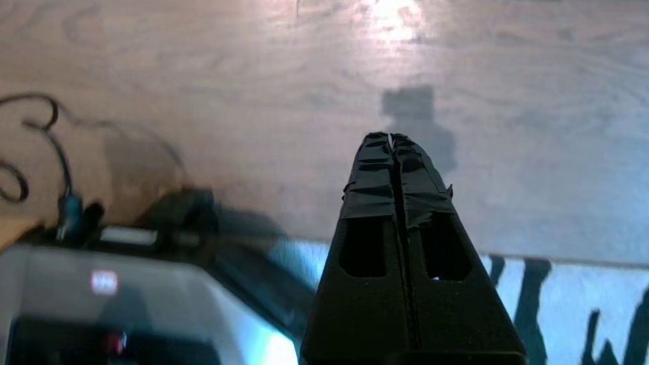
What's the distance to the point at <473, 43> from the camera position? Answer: roughly 587 mm
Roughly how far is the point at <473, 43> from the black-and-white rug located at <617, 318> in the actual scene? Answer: roughly 506 mm
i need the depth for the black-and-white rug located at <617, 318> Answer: roughly 665 mm
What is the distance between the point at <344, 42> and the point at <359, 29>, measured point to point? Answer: roughly 29 mm
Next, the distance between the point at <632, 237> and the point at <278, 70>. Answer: roughly 610 mm
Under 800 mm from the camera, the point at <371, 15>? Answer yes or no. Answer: yes
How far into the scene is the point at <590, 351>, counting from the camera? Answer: roughly 689 mm
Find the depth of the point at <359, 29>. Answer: roughly 609 mm
